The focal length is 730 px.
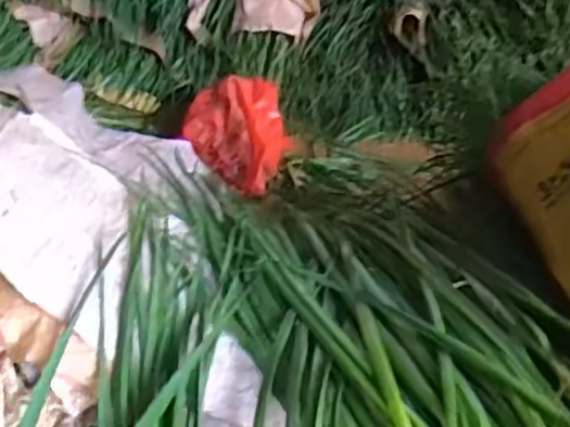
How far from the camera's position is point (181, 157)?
95.1cm

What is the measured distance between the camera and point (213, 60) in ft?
6.65

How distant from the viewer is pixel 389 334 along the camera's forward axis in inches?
24.72

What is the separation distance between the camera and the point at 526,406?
0.55 m

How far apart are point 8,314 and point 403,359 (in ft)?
1.03

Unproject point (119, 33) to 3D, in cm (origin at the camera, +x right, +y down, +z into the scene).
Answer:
(-45.1, -49.5, 198.3)

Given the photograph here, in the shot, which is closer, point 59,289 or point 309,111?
point 59,289

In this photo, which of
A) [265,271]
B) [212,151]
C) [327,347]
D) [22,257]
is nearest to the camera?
[22,257]

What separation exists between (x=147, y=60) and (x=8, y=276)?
5.146 feet

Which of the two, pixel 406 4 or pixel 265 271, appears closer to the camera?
pixel 265 271

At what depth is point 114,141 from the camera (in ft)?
3.06

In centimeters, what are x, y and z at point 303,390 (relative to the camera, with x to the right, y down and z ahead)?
(1.5, 14.5, 60.1)

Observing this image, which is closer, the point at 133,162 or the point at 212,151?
the point at 133,162

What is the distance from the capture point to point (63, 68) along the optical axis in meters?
2.08

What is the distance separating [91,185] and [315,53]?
1.38 metres

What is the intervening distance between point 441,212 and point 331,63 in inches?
44.73

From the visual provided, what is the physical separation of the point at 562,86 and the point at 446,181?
0.748 feet

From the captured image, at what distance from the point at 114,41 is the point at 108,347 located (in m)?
1.57

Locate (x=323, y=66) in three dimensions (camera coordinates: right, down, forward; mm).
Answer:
(104, -404, 2013)

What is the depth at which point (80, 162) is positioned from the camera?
2.416 feet

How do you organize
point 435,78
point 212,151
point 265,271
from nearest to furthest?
point 265,271, point 212,151, point 435,78

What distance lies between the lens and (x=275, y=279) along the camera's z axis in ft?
2.31

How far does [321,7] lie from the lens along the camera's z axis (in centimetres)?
206.5
